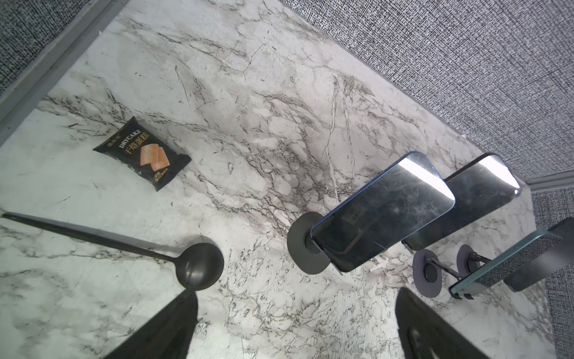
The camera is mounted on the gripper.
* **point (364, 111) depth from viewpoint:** 41.2 cm
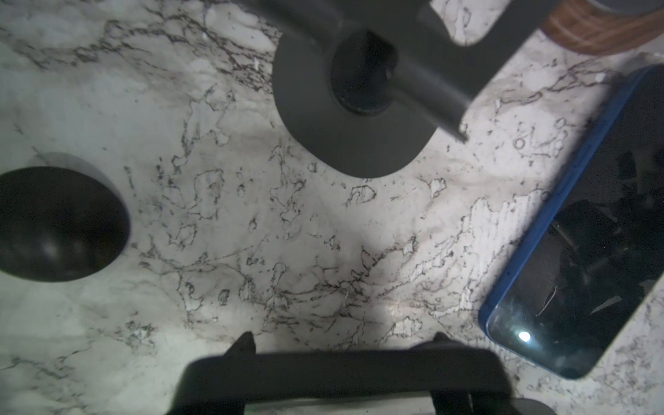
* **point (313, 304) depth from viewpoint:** 12.0 cm
